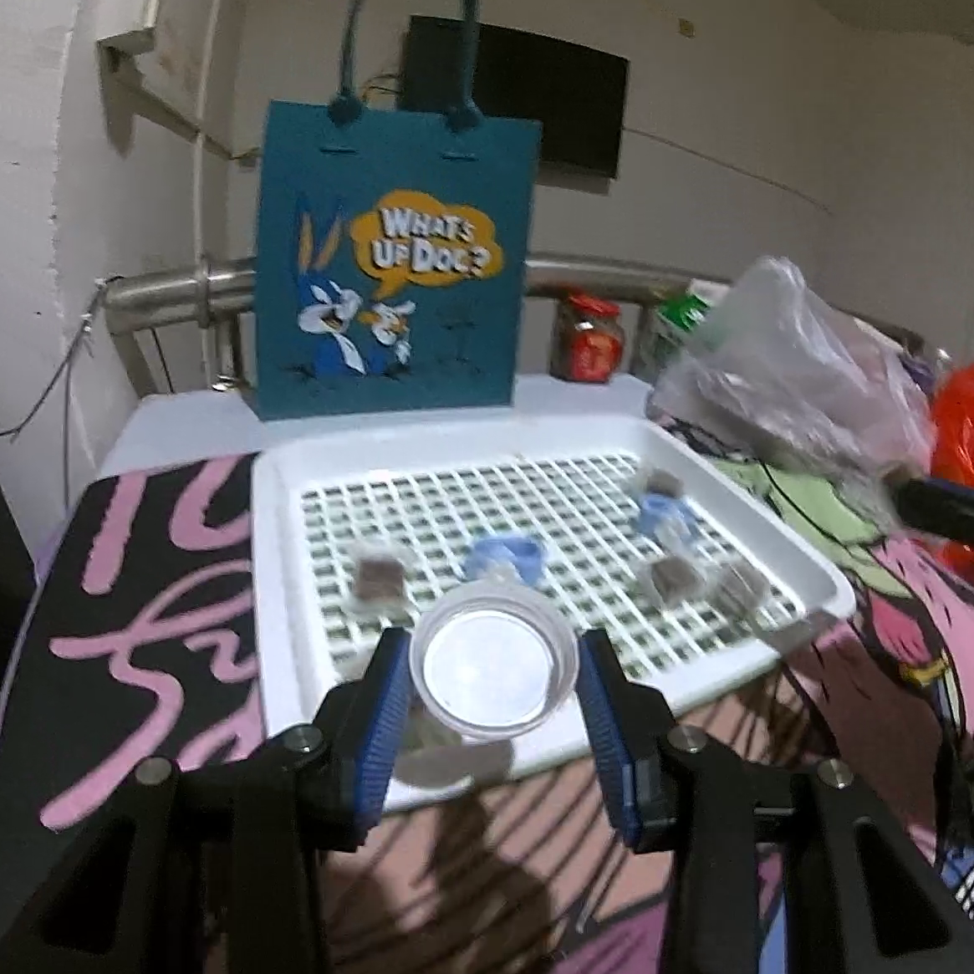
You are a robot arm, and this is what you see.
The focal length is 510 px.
the red-lidded jar at pixel (587, 341) width estimate: 8.4 centimeters
the white slotted tray at pixel (429, 488)/the red-lidded jar at pixel (587, 341) closer to camera: the white slotted tray
